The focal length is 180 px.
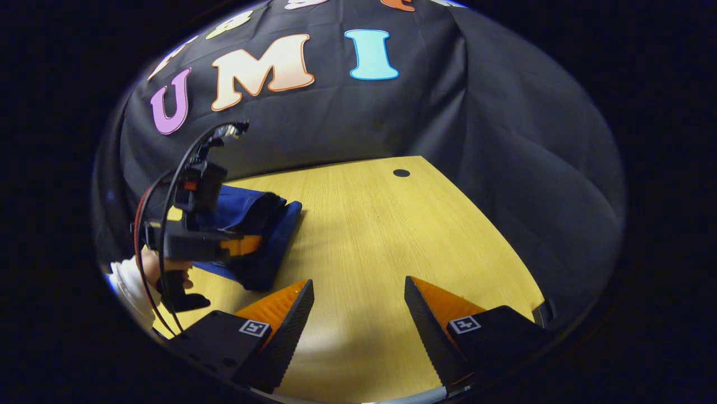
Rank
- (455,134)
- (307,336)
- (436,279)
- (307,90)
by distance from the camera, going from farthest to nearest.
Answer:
1. (455,134)
2. (307,90)
3. (436,279)
4. (307,336)

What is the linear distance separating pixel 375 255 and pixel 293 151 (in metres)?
0.425

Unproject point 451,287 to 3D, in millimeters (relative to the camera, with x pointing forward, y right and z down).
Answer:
(232, 147, 146)

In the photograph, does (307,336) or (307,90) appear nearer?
(307,336)

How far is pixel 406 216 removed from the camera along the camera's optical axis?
38.0 cm

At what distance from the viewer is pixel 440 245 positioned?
30.7 cm

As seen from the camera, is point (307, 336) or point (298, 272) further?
point (298, 272)

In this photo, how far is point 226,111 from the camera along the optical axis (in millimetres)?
324

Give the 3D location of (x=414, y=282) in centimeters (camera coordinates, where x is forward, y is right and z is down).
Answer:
(12.8, 4.4, 6.9)

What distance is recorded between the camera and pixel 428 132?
0.545 meters

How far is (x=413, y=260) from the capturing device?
0.286 metres

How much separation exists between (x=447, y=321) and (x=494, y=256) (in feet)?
0.945

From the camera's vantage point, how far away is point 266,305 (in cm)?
9.2

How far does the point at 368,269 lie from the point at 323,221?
15.6 cm

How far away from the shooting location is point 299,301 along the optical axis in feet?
0.344

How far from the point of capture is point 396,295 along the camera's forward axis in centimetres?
23.2

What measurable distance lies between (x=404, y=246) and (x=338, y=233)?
0.128 meters

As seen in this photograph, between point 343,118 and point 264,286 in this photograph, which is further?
point 343,118

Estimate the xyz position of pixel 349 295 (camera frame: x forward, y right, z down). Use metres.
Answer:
(0.237, -0.015, 0.151)

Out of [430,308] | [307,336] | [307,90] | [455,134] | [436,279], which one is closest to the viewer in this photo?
[430,308]

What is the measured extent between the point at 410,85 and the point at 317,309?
656 millimetres

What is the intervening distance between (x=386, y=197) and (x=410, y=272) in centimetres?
22.8

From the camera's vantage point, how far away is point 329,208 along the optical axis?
0.411 metres
